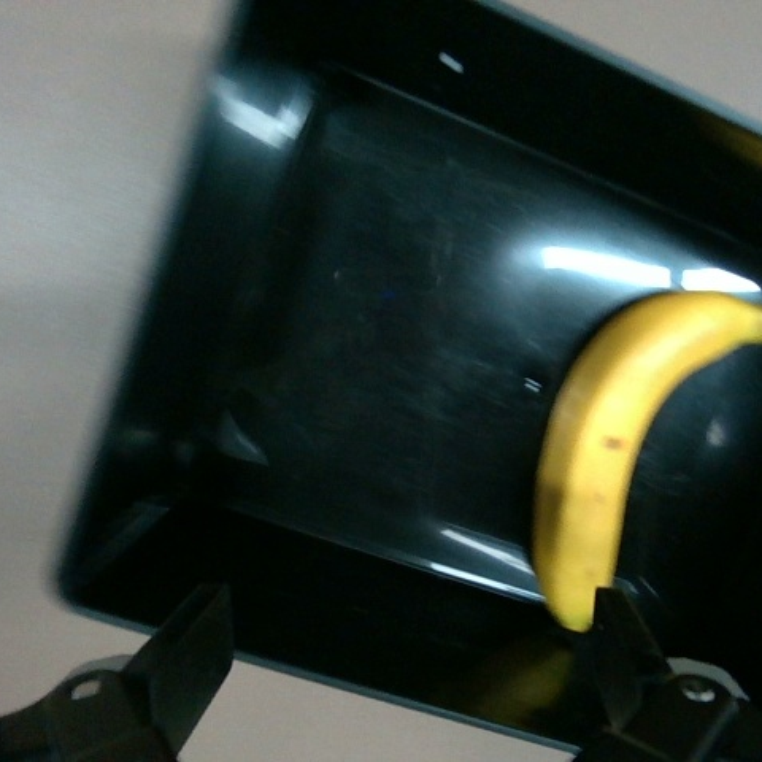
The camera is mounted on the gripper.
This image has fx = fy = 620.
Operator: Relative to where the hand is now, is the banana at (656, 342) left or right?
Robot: Right.
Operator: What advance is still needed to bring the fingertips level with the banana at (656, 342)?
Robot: Approx. 12.5 cm.
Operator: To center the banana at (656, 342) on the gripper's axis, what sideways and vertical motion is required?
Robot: Right: 10.4 cm / up: 7.3 cm.
